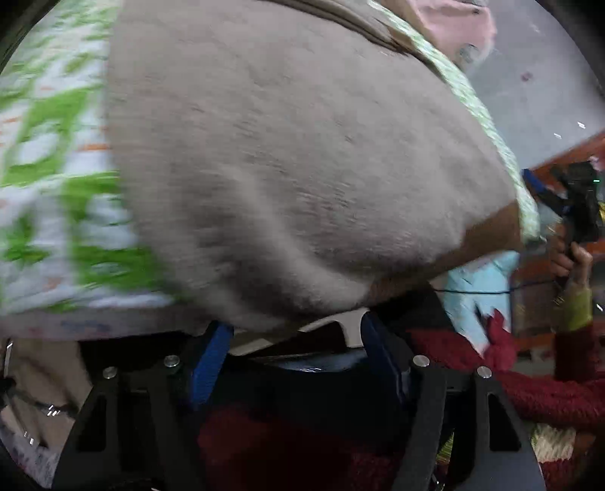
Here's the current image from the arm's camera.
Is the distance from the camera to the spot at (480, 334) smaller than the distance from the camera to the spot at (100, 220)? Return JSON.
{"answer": false}
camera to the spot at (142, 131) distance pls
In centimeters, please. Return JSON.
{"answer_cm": 8.5}
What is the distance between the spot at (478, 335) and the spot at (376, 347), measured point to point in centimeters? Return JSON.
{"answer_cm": 93.4}
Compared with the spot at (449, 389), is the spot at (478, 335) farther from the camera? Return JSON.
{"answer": true}
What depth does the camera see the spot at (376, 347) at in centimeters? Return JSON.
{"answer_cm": 9.1}
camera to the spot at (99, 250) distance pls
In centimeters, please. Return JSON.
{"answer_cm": 8.6}
